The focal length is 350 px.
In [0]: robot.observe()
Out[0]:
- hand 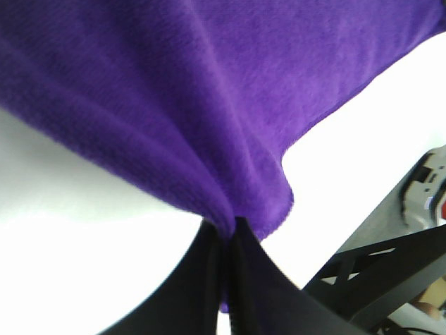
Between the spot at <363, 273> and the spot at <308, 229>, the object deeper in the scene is the spot at <363, 273>.
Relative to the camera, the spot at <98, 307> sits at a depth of 0.150 meters.
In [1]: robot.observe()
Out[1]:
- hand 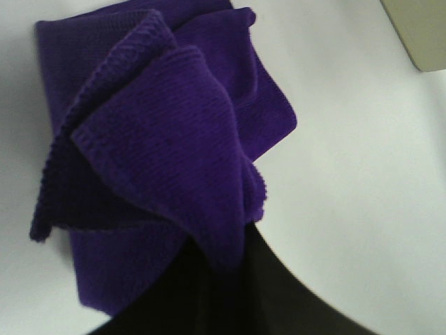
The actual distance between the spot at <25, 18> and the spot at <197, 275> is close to 0.188 meters.
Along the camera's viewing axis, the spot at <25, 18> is 0.194 meters out.
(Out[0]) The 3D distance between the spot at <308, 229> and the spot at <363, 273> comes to 0.226 meters.
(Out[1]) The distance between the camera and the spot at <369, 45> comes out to 0.391 meters.
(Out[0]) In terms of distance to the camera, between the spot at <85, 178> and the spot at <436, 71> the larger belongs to the spot at <436, 71>.
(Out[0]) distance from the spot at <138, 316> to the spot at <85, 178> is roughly 0.069 meters
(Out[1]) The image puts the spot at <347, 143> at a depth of 0.354 meters.
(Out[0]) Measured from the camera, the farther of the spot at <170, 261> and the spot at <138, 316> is the spot at <170, 261>.
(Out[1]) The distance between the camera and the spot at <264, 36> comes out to 0.297 meters.
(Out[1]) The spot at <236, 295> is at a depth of 0.091 meters.
